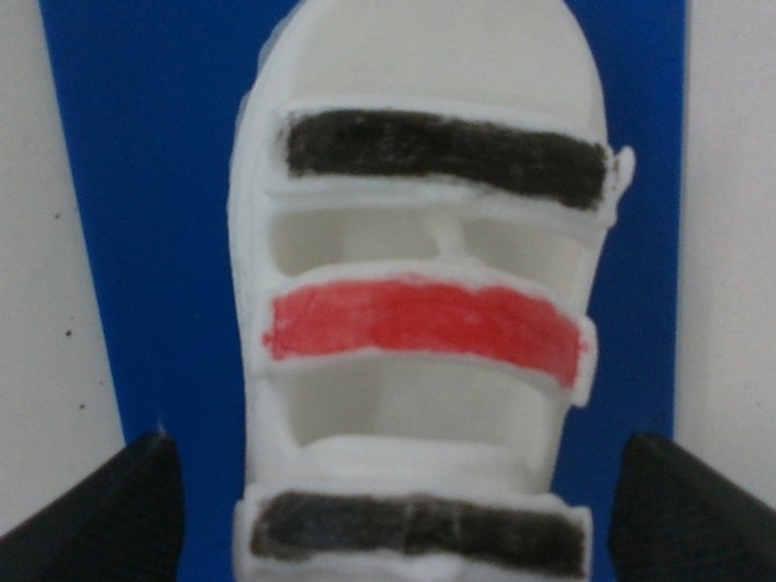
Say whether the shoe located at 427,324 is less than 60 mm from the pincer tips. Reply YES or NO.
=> YES
